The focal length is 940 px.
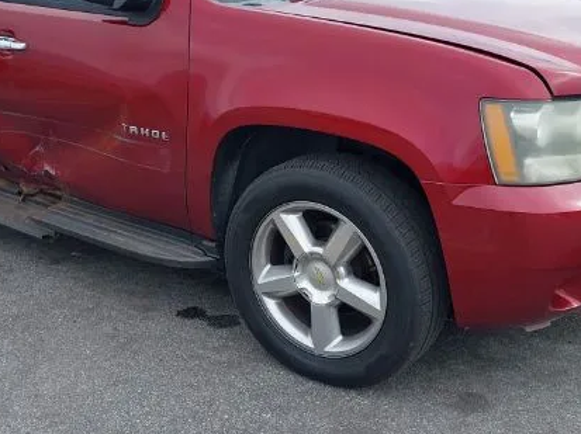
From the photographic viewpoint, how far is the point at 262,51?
10.6 feet

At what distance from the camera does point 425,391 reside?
342 centimetres

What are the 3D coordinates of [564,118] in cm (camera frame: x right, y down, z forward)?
(84, -31, 292)

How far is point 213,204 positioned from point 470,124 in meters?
1.13

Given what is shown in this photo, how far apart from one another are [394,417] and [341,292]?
0.45m

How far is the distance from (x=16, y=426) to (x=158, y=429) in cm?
49

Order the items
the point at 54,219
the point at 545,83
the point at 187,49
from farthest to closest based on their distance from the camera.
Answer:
the point at 54,219
the point at 187,49
the point at 545,83

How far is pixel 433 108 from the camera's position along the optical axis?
2.93 metres

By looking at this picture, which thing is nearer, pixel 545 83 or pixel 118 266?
pixel 545 83

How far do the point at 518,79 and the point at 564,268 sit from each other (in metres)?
0.61

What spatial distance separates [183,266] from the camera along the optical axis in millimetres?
3675

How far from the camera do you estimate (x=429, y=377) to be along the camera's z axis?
11.5ft

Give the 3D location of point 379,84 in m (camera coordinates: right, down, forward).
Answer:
(0.28, -0.42, 3.00)

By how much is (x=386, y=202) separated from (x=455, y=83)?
458mm

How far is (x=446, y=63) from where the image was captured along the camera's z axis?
292 centimetres

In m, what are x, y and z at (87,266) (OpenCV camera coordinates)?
(-0.99, 0.24, 4.56)

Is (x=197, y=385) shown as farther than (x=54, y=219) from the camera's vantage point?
No

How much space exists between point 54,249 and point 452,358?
218cm

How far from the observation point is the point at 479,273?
301 centimetres

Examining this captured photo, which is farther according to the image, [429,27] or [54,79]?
[54,79]

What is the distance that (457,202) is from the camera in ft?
9.68

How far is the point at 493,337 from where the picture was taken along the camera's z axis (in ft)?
12.5

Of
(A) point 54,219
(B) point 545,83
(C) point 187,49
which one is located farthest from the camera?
(A) point 54,219
